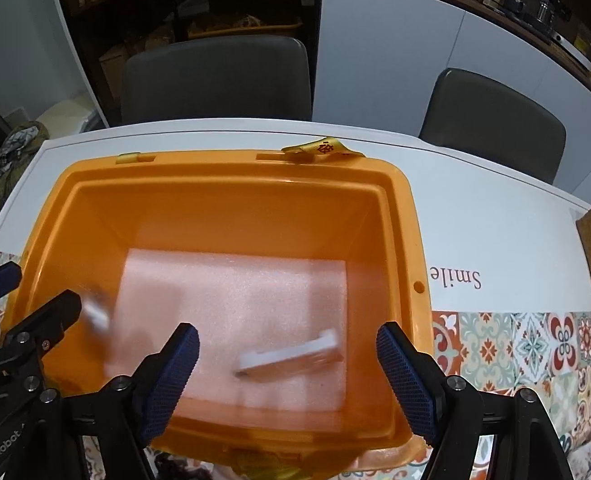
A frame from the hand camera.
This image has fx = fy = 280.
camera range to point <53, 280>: 16.6 cm
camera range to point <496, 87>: 35.3 cm
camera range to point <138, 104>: 44.7 cm
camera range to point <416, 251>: 15.6 cm
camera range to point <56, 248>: 17.1 cm
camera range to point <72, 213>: 19.0 cm
